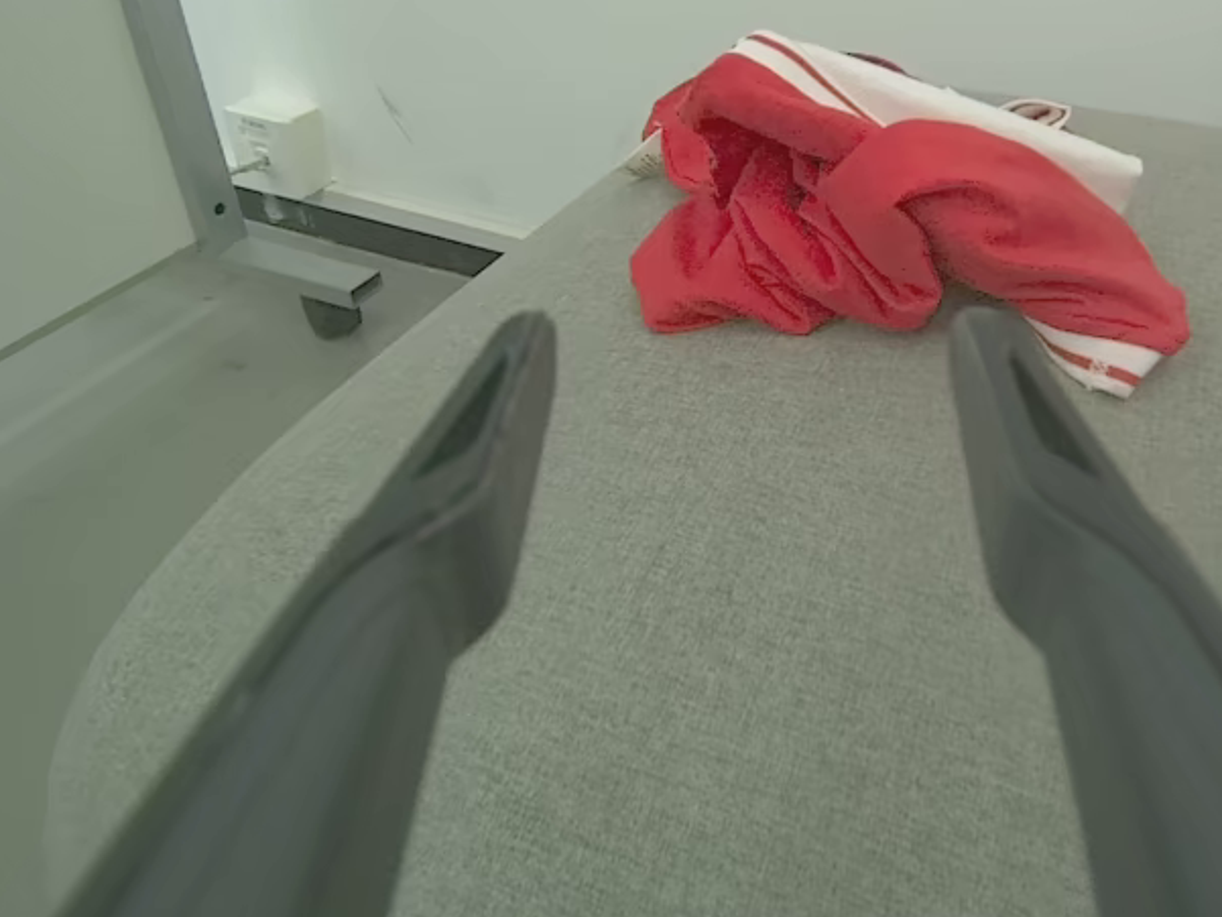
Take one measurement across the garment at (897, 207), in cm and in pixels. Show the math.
Physical span: about 16.8 cm
Endpoints: (668, 175), (1139, 241)
Apparent span = sqrt((1139 - 668)^2 + (241 - 175)^2) = 476 px
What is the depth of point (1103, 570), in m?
0.076
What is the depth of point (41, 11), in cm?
75.1
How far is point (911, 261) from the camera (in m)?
0.304
